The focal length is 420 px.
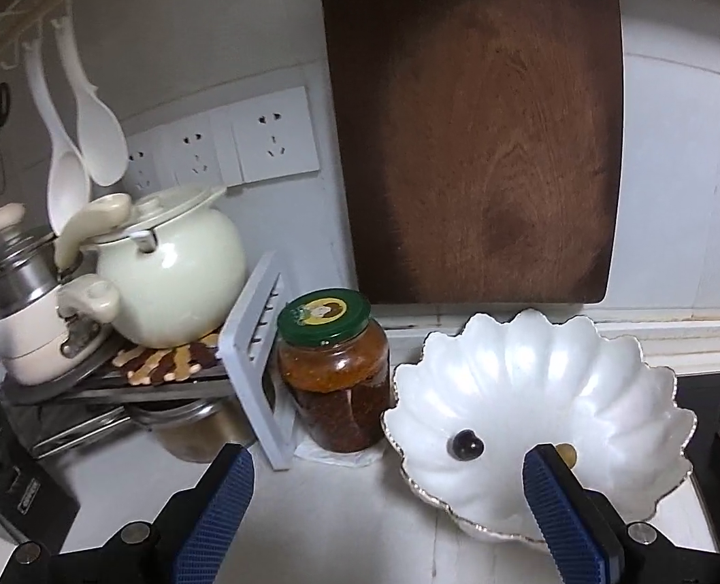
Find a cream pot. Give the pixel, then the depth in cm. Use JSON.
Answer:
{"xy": [167, 278], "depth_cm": 33.3}

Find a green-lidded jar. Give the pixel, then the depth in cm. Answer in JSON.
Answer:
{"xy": [333, 373], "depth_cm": 34.5}

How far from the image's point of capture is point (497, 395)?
0.420 metres

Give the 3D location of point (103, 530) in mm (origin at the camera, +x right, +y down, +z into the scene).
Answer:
(-284, 246, 335)

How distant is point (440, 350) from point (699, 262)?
343 mm

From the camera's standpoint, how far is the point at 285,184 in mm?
434

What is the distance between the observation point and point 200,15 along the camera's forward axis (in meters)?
0.347

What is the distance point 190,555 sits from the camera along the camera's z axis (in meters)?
0.069

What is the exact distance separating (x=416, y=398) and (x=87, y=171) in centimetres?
40.5

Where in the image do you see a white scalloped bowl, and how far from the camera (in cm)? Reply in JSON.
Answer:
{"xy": [528, 352], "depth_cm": 44.0}

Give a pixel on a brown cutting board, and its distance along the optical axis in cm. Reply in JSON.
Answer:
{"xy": [476, 115], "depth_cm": 34.1}

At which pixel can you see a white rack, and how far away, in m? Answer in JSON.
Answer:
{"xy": [256, 352], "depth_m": 0.354}

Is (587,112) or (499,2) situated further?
(587,112)

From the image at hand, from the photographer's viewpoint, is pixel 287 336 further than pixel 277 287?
No

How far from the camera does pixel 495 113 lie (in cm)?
33.6

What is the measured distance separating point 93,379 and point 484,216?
1.391ft

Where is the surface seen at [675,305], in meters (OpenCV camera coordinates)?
(0.394, 0.006, 0.417)

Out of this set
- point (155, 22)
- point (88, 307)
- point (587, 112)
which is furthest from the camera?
point (155, 22)

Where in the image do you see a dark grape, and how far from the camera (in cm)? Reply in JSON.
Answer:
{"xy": [466, 444], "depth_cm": 35.0}

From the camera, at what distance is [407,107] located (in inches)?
13.76

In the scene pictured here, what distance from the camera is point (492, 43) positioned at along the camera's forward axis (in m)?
0.305

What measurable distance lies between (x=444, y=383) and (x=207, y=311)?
245 mm

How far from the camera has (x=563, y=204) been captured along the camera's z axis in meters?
0.362
